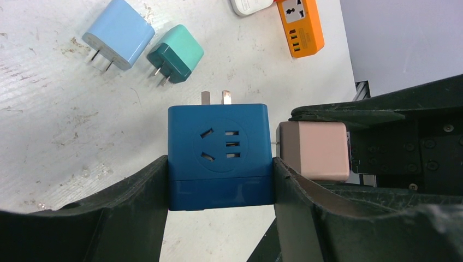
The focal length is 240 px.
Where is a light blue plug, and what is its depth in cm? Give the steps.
Location: (119, 34)
Edges: (103, 56), (137, 14)
Size in the image = sqrt((137 - 103)^2 + (56 - 14)^2) = 54 px
Real size: about 4.7 cm
Distance = focal length * real size / size in the image = 240 * 4.7 / 54 = 20.9 cm
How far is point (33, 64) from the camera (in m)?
0.177
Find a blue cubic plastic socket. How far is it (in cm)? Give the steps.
Location: (219, 150)
Edges: (168, 158), (271, 155)
Size in the image = sqrt((271 - 168)^2 + (158 - 155)^2) = 103 px
Real size: about 5.7 cm
Distance = focal length * real size / size in the image = 240 * 5.7 / 103 = 13.3 cm
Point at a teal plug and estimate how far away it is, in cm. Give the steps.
Location: (177, 52)
Edges: (160, 72), (194, 38)
Size in the image = sqrt((194 - 160)^2 + (72 - 38)^2) = 48 px
Real size: about 4.9 cm
Distance = focal length * real size / size in the image = 240 * 4.9 / 48 = 24.5 cm
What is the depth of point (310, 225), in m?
0.072
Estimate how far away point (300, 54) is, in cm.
41.4
